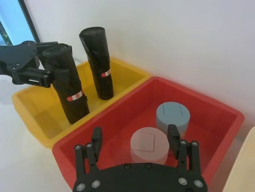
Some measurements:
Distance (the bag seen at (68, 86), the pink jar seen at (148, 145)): 16.3 centimetres.
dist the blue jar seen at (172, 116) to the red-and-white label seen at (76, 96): 17.2 centimetres.
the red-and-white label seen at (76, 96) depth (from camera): 28.4 centimetres.
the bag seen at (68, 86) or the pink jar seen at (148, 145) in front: The pink jar.
